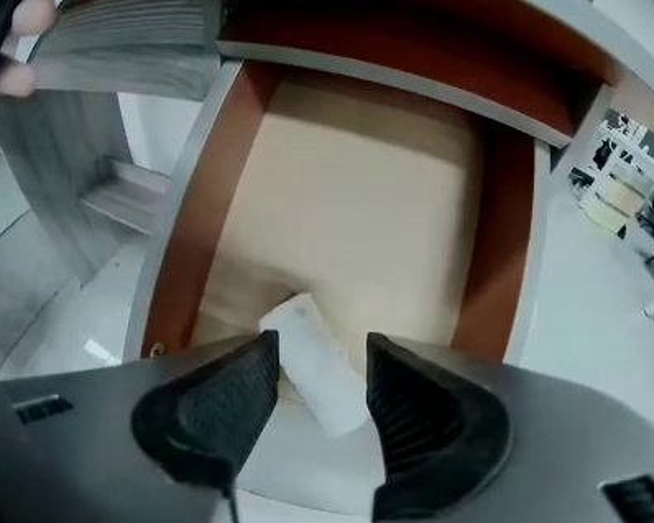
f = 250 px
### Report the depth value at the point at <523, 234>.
From the lens, the point at <523, 234> is about 114 mm away.

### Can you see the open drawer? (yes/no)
yes

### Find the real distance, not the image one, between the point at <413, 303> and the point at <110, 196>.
The point at <110, 196> lies at a distance from the point at <413, 303> of about 756 mm.

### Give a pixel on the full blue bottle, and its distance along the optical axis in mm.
I'd need a view that shows the full blue bottle, and this one doesn't.

